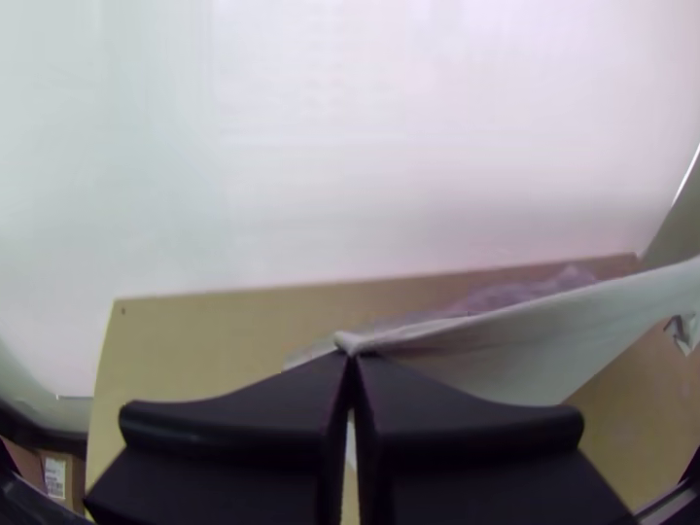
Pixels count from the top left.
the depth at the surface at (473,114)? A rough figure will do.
16in

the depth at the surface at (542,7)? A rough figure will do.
11in

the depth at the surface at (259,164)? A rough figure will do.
15in

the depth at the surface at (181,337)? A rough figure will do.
16in

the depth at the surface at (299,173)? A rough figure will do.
16in

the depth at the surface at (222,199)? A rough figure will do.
16in

